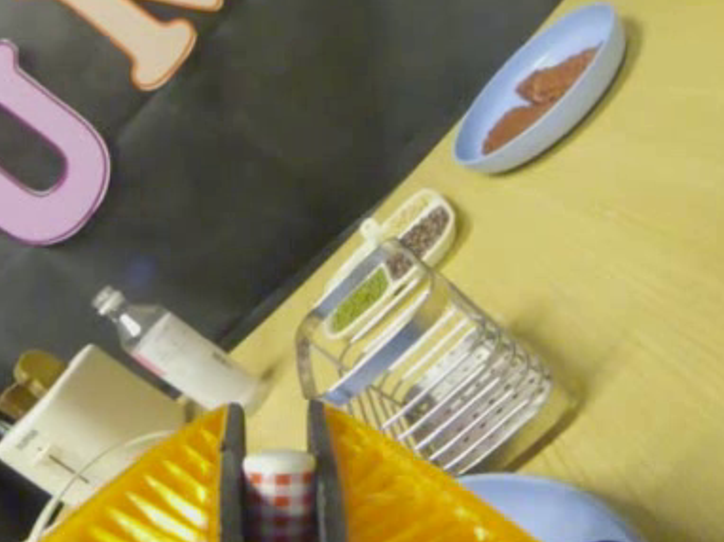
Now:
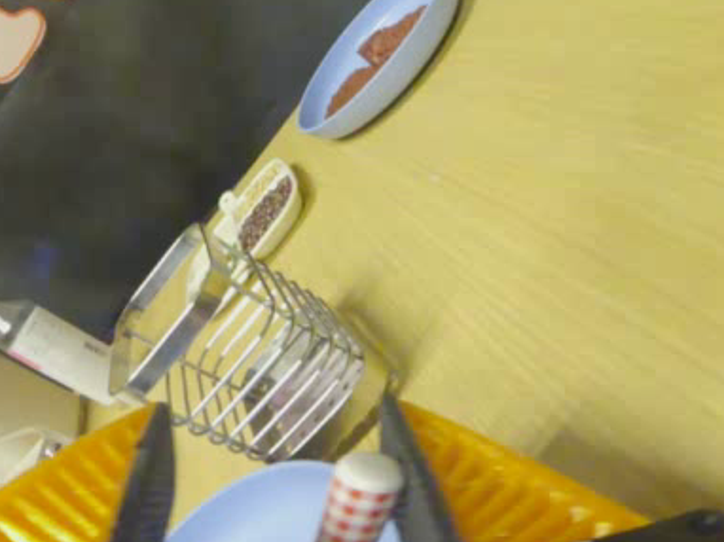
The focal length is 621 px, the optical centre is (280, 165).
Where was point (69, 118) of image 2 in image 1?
[207, 131]
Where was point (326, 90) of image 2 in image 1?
[483, 125]
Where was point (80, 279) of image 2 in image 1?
[196, 291]
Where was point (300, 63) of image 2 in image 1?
[447, 97]
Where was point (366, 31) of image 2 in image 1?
[524, 70]
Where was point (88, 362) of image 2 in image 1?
[216, 373]
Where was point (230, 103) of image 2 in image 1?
[371, 130]
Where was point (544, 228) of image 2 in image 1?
out of view
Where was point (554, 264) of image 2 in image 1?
out of view
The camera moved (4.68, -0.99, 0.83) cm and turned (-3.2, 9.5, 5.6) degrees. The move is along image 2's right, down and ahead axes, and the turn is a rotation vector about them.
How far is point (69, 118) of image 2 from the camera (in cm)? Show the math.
Match in image 1: (207, 131)
Lens distortion: too large to triangulate
Depth by eye ≈ 87.2 cm
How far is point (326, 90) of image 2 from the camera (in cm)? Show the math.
Match in image 1: (483, 125)
Lens distortion: too large to triangulate
Depth by eye ≈ 58.6 cm
